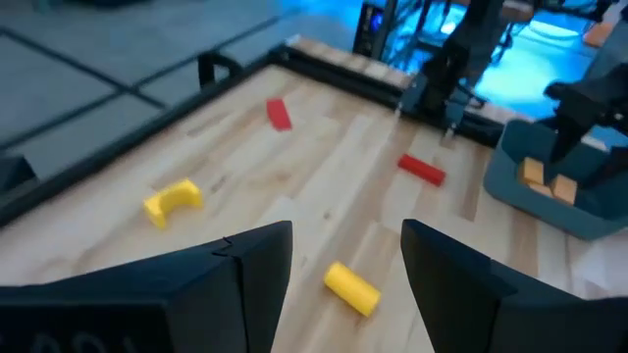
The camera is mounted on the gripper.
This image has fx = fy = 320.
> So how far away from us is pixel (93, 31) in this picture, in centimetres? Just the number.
256.2
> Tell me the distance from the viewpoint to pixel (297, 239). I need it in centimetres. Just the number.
40.7
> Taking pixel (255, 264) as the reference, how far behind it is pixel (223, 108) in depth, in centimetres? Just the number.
51.1
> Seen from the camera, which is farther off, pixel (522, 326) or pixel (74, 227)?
pixel (74, 227)
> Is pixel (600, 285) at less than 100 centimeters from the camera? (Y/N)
Y
